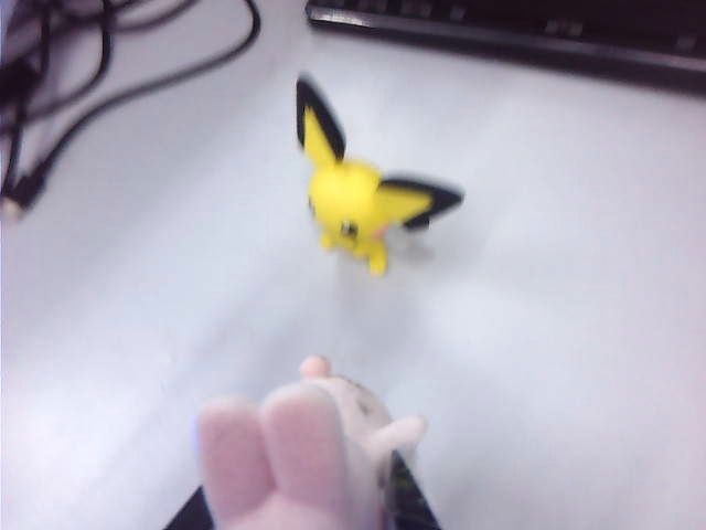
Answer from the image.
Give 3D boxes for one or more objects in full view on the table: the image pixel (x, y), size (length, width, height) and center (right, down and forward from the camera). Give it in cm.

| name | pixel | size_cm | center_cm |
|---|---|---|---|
| yellow pichu figurine | [354, 207] | [5.9, 2.5, 6.8] | [0.5, -1.8, 17.9] |

